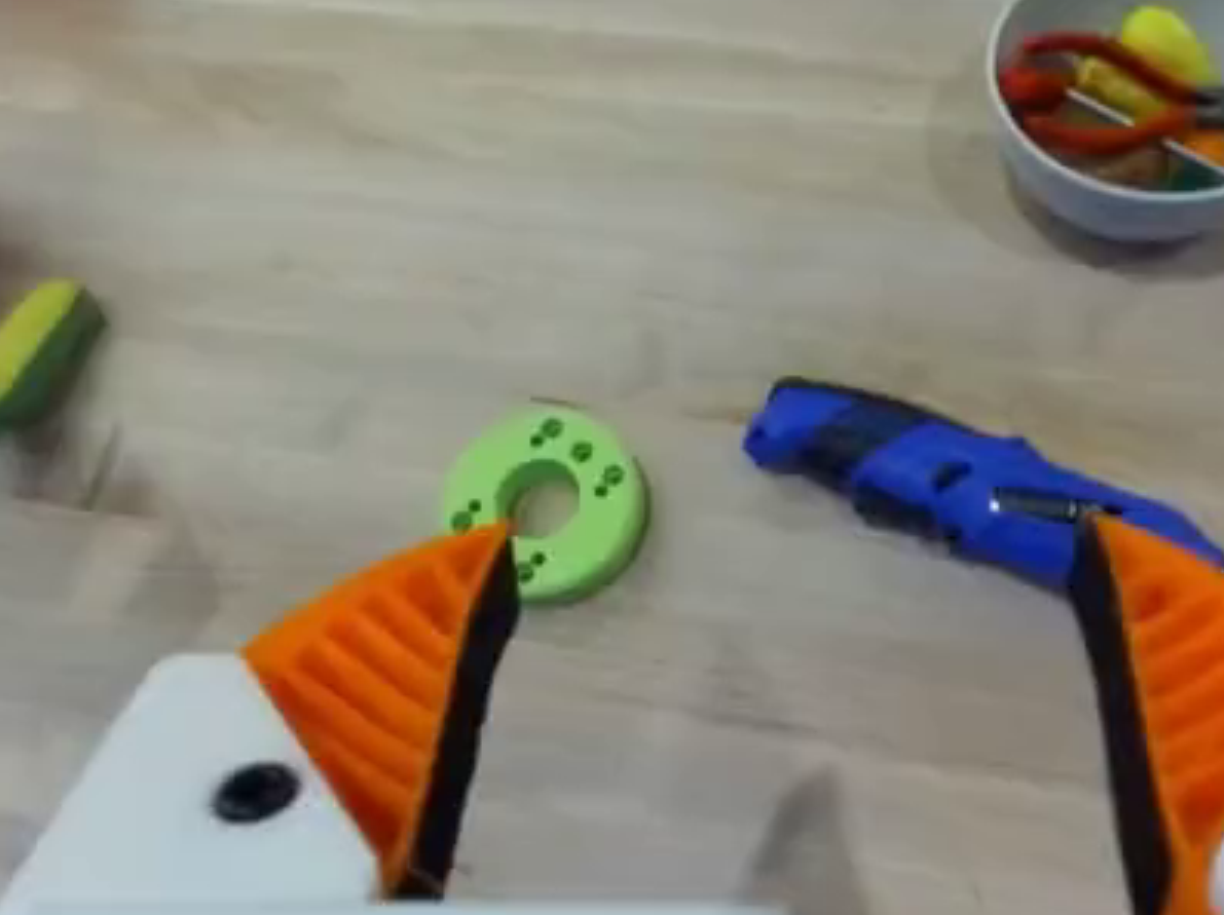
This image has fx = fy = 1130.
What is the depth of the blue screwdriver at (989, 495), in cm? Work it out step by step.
Physical span ≈ 5.4 cm
Edge pixels: (964, 559), (1012, 439)
Span in pixels = sqrt((1012 - 964)^2 + (559 - 439)^2) = 129 px
Distance from the camera = focal length * physical span / span in pixels = 1130 * 5.4 / 129 = 47.3 cm
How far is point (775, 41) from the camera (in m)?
0.61
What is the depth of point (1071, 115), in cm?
52.0
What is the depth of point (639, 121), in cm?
60.3
